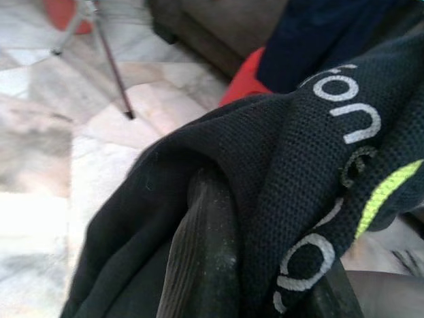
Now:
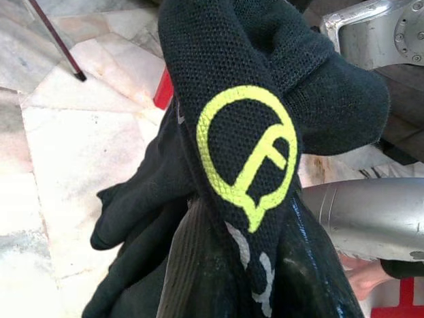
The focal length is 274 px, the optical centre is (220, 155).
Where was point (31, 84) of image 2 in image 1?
[86, 115]
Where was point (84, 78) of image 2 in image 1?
[132, 117]
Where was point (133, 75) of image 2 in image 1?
[177, 120]
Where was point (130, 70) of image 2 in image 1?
[175, 115]
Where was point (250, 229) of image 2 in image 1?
moved
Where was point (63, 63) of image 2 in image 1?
[117, 101]
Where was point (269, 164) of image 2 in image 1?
moved
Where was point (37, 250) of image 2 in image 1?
[53, 277]
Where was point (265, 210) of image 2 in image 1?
moved
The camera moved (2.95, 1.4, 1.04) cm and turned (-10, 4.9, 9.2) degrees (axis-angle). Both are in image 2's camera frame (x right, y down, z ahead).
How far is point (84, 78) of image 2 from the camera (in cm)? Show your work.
Same point in image 1: (132, 117)
Lens distortion: small
Without the rotation = (132, 117) rotated by (10, -4.9, -9.2) degrees = (92, 82)
Shift in x = 92 - 84 = 8 px, too small to triangulate
Depth by eye ~ 96.0 cm
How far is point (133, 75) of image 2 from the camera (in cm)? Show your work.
Same point in image 1: (177, 120)
Lens distortion: small
Without the rotation = (177, 120) rotated by (10, -4.9, -9.2) degrees = (141, 79)
Shift in x = 141 - 133 = 8 px, too small to triangulate
Depth by eye ~ 104.9 cm
